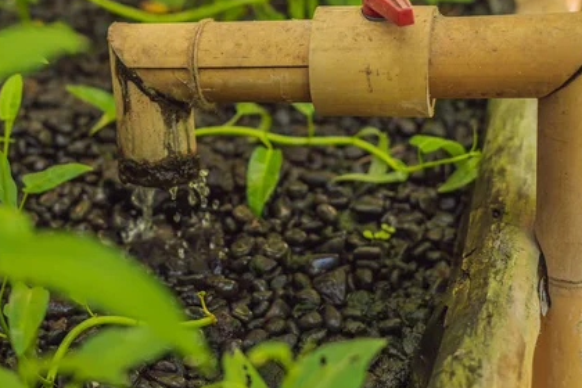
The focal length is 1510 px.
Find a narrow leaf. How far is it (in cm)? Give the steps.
Position in the image: (87, 275)
Endpoints: (10, 244), (201, 341)
Size in pixels = sqrt((201 - 10)**2 + (341 - 244)**2) = 214 px
Physical size ~ 11.4 cm
Distance from the camera = focal length * physical size / size in pixels = 1510 * 11.4 / 214 = 80.4 cm
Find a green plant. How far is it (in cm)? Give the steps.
Position in the image: (275, 158)
Endpoints: (69, 89), (477, 169)
Size in pixels = sqrt((477 - 69)**2 + (169 - 89)**2) = 416 px
Physical size ~ 38.7 cm
Distance from the camera = focal length * physical size / size in pixels = 1510 * 38.7 / 416 = 140.5 cm
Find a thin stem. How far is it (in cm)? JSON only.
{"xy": [147, 15], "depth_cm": 159.7}
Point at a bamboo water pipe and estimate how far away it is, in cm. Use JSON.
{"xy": [330, 69], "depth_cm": 115.3}
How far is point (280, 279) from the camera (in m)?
1.327
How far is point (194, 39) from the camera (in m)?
1.197
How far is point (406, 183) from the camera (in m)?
1.477
